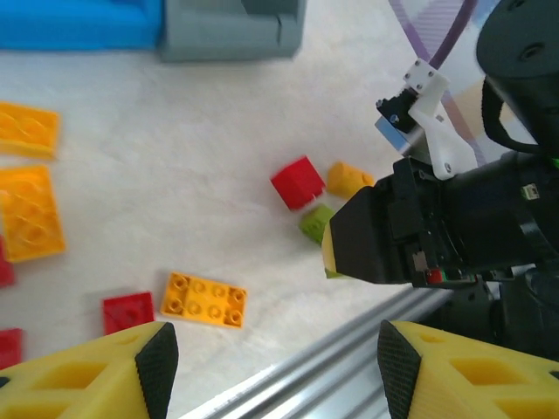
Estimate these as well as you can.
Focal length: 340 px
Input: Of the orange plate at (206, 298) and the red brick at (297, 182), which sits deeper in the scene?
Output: Farther: the red brick
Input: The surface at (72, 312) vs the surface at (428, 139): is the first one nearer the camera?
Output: No
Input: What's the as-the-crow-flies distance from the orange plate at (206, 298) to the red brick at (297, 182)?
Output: Looks like 13.8 cm.
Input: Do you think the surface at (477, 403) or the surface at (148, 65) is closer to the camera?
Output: That would be the surface at (477, 403).
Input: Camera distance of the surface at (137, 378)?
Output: It's about 6.9 cm away.
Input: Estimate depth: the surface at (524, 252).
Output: 16.2 cm or so.
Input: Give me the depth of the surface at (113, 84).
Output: Depth: 30.5 cm.
